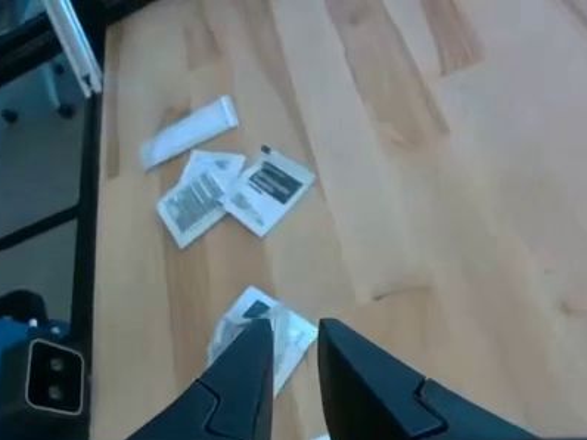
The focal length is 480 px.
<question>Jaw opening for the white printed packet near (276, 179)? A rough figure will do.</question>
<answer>57 mm</answer>
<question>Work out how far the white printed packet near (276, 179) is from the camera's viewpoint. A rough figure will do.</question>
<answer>337 mm</answer>
